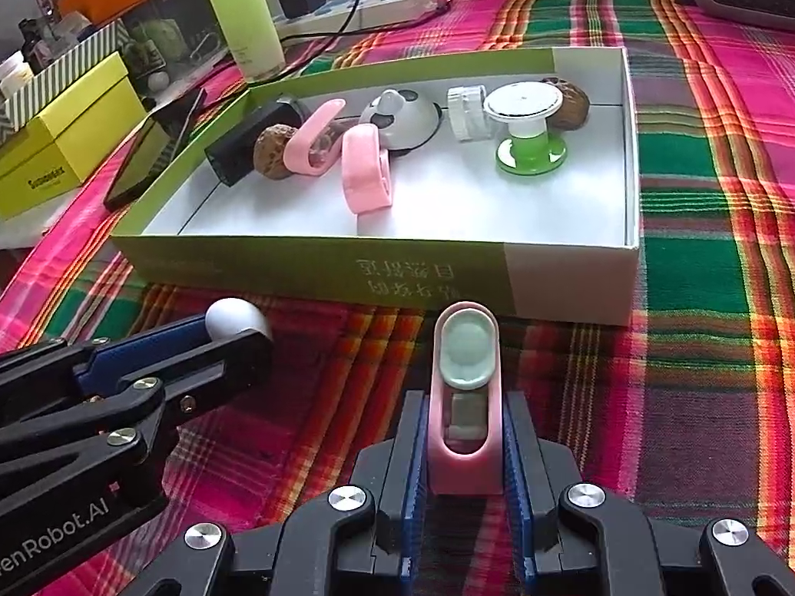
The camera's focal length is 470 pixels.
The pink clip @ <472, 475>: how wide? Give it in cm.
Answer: 1.7 centimeters
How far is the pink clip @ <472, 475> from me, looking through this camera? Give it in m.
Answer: 0.104 meters
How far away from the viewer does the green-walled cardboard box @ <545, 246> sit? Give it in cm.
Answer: 12.7 centimeters
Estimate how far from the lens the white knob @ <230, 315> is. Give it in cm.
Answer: 14.3 centimeters
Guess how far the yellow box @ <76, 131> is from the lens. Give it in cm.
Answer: 36.2 centimeters
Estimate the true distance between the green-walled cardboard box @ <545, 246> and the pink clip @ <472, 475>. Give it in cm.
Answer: 6.3 centimeters
